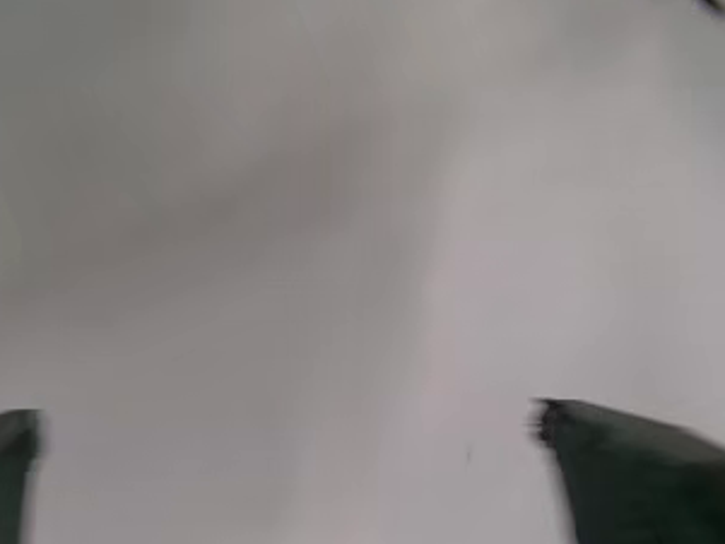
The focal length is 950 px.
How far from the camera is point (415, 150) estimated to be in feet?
0.591

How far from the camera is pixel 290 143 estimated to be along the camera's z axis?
172 mm

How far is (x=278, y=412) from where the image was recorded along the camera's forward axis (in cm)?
14.7

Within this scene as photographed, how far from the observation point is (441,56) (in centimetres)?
19.0

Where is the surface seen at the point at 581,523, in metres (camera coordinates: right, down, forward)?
(0.021, 0.025, 0.094)

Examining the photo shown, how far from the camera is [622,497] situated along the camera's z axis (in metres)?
0.085

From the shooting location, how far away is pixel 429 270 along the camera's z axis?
0.170m

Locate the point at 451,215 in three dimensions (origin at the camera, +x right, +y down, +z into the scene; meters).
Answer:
(0.016, -0.010, 0.177)

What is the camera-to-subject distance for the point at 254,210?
0.537 ft

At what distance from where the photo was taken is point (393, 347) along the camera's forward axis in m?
0.161

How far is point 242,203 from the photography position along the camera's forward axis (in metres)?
0.163
